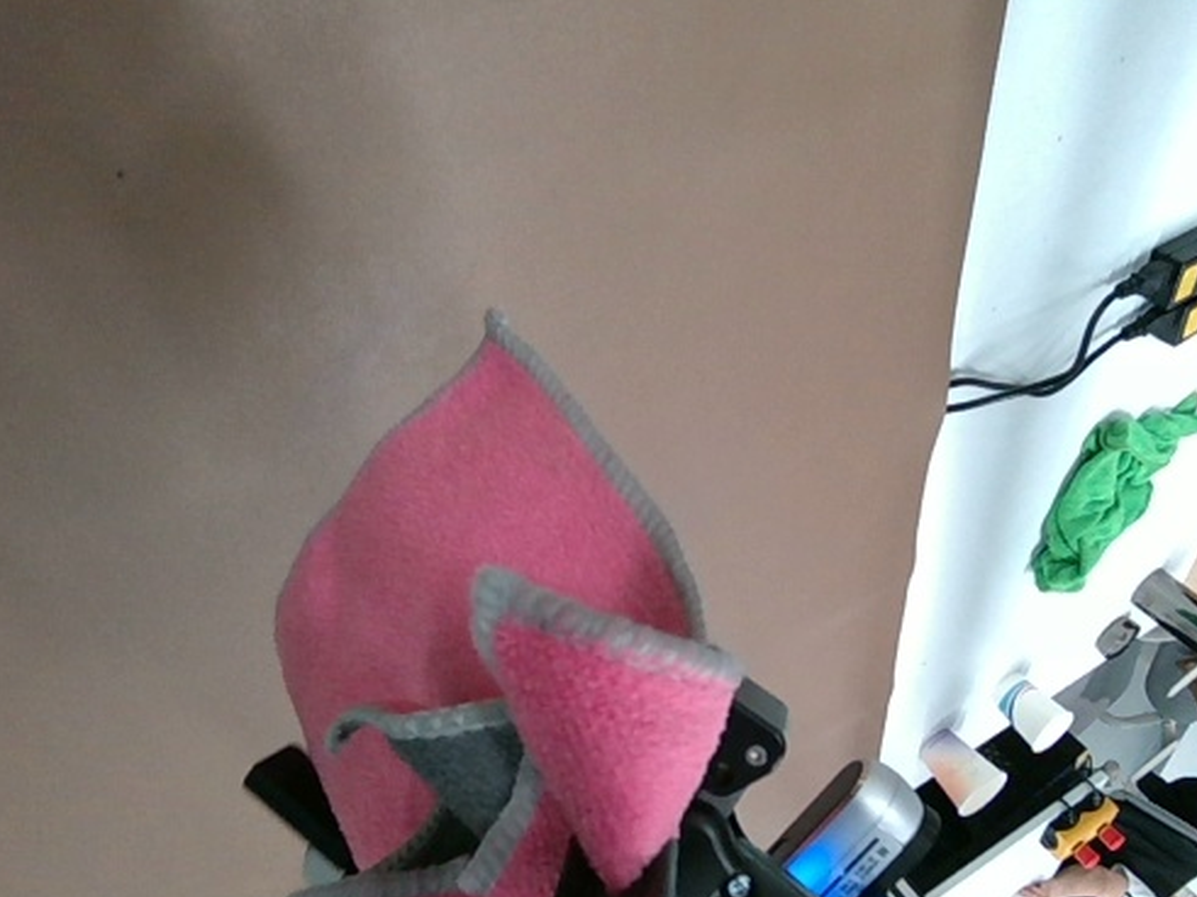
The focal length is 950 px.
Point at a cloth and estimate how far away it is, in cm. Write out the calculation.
Position in the image: (1108, 486)
Edges: (1037, 586), (1160, 411)
Apparent size = sqrt((1160 - 1037)^2 + (586 - 411)^2) = 214 px
True size: about 21.1 cm
Distance = focal length * true size / apparent size = 950 * 21.1 / 214 = 93.7 cm
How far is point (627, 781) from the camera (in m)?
0.135
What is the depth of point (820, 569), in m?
0.758
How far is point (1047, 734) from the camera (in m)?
1.159
